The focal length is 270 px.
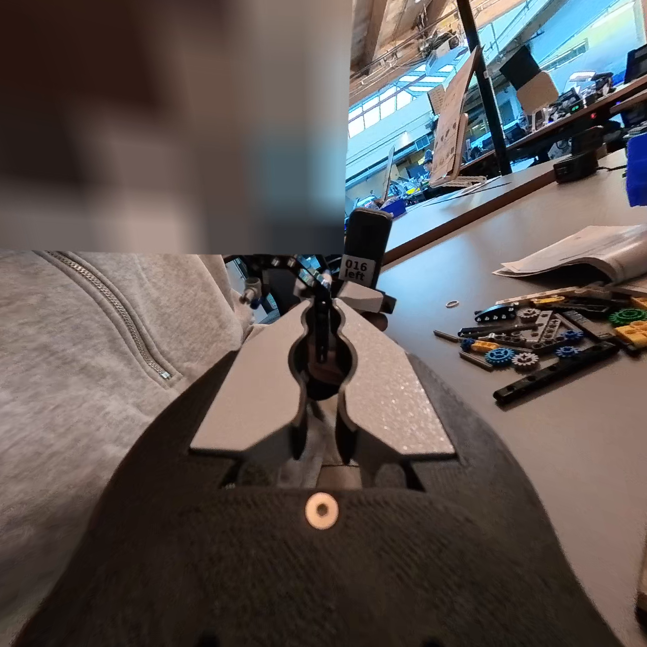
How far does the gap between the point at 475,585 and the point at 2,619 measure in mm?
181

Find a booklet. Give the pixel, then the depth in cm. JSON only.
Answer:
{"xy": [588, 255], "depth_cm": 24.7}

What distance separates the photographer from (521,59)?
81.16 inches

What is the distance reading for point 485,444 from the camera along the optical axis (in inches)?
2.58

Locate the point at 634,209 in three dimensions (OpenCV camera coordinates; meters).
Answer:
(0.419, -0.154, 0.366)

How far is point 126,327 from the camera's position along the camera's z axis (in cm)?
19.8

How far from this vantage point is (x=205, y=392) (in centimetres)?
7.9

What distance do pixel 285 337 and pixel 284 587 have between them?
7.0 centimetres

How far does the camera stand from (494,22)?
4.847 meters

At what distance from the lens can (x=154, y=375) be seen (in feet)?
0.661

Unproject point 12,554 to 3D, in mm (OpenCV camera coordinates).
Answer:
(-123, 91, 107)

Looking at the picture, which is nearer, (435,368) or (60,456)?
(60,456)

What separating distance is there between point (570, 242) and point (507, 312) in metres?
0.191

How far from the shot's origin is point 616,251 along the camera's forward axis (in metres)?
0.236

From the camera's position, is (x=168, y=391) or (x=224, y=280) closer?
(x=168, y=391)

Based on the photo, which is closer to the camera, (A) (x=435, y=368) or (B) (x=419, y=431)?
(B) (x=419, y=431)

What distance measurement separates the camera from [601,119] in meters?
1.773

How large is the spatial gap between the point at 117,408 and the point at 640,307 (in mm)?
374
